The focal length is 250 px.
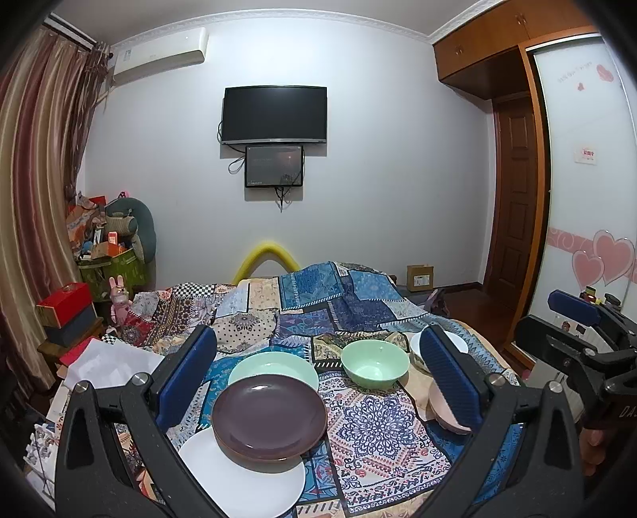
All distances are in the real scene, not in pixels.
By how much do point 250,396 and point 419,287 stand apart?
1.590 meters

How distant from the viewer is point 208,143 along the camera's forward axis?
4.831 feet

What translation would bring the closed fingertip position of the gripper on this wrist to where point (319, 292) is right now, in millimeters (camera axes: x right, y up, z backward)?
(2, -102, -834)

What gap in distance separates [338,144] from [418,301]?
1.282 m

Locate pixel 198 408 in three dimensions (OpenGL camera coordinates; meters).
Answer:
(-0.232, -0.288, -0.363)

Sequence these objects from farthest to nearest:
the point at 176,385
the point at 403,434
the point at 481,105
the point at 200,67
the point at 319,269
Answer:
the point at 481,105
the point at 200,67
the point at 319,269
the point at 403,434
the point at 176,385

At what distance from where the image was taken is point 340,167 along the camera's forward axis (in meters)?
1.688

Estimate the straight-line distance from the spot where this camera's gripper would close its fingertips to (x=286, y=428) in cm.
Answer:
31.2

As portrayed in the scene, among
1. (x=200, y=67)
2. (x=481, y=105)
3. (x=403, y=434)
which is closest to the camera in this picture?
(x=403, y=434)

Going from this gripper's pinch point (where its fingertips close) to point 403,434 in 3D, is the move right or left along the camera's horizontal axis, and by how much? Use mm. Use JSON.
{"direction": "right", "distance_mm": 140}

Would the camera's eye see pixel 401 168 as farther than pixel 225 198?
Yes

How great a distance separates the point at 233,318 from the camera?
76.6 centimetres

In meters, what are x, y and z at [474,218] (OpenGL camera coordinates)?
(1.517, 0.385, -2.026)

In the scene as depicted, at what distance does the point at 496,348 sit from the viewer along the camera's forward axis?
132.1cm

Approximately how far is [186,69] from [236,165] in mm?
980

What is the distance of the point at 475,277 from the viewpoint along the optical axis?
223.1 centimetres

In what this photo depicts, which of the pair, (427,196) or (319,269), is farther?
(427,196)

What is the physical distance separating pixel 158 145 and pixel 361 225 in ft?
5.549

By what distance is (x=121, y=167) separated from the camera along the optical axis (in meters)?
1.354

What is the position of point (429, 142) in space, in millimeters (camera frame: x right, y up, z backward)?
(924, 967, -1749)

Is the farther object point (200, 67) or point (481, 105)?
point (481, 105)

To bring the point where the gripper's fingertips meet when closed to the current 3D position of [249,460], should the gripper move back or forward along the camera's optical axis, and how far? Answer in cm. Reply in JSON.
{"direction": "forward", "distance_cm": 13.6}

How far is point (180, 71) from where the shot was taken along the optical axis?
125.3cm

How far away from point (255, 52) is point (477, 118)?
2.105 metres

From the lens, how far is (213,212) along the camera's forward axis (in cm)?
160.9

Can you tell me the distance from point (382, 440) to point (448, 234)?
207.8cm

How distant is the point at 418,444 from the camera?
28.3 centimetres
